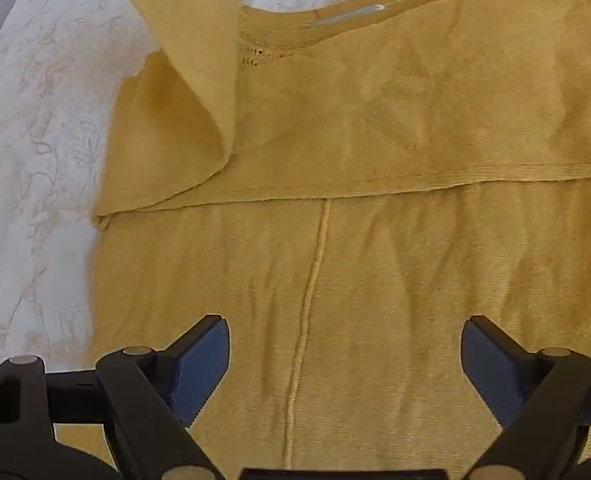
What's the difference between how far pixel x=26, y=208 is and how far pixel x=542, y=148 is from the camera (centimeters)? 25.8 cm
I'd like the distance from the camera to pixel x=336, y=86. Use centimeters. 28.6 cm
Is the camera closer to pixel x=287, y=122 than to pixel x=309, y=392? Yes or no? no
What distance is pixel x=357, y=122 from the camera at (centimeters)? 27.0 cm
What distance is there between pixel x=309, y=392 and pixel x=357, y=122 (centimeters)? 14.0 cm
